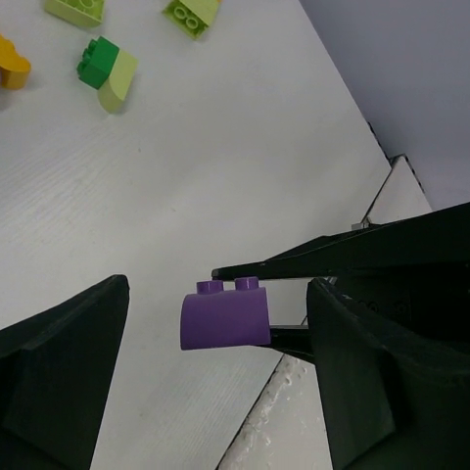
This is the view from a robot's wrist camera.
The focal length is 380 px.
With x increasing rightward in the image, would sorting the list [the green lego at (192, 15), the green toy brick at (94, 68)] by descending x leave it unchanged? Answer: yes
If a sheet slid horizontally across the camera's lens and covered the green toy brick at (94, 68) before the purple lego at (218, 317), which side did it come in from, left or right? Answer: left
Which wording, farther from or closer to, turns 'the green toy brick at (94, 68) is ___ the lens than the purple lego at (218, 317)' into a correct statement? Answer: farther from
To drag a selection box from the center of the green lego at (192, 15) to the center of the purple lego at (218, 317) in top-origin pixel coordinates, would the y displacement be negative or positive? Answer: positive
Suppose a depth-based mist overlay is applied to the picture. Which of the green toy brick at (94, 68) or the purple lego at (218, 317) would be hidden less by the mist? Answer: the purple lego
